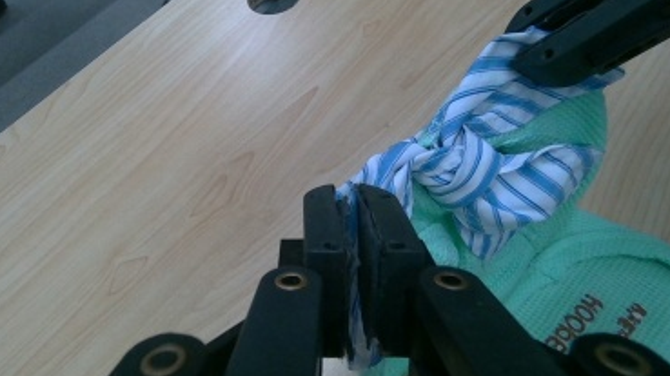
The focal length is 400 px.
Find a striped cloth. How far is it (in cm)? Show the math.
Pixel: (502, 191)
Edge pixels: (447, 100), (553, 210)
Size in pixels = √((553 - 447)² + (210 - 100)²) = 153 px
Real size ≈ 4.5 cm
Distance = focal length · real size / size in pixels = 400 · 4.5 / 153 = 11.8 cm
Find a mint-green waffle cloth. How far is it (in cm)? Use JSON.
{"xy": [583, 277], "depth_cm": 20.0}
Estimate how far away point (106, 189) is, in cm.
28.0
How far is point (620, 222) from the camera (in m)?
0.22
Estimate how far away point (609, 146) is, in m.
0.25
